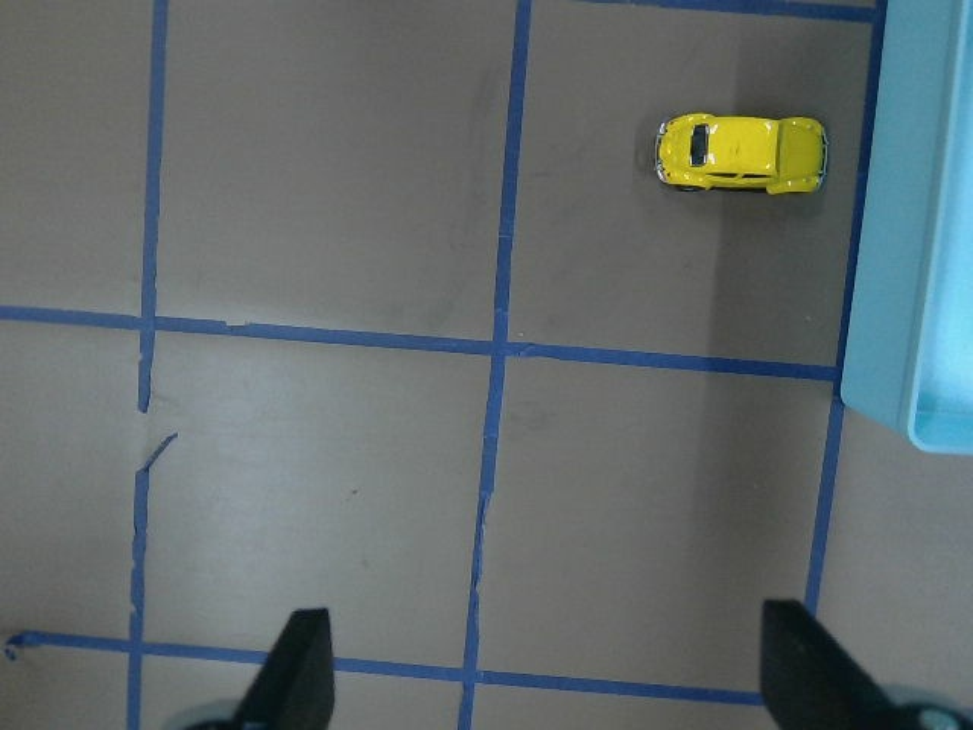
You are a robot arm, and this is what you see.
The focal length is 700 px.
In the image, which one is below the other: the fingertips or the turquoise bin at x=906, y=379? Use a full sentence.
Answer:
In the image, the fingertips are below the turquoise bin at x=906, y=379.
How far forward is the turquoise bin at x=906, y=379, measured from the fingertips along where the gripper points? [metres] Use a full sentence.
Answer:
Only counting the approach direction, the turquoise bin at x=906, y=379 is forward of the fingertip plane by 0.238 m.
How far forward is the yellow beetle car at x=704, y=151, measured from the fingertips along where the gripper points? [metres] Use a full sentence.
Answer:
Only counting the approach direction, the yellow beetle car at x=704, y=151 is forward of the fingertip plane by 0.309 m.
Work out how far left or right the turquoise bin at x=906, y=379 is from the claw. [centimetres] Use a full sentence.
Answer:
The left/right displacement of the turquoise bin at x=906, y=379 relative to the tool tip is 22.2 cm to the right.
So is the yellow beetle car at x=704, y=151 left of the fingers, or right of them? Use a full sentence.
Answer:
To reach the yellow beetle car at x=704, y=151, the hand has to go right.
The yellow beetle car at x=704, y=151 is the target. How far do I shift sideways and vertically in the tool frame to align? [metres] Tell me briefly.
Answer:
Go 0.125 m to the right and 0.168 m up.
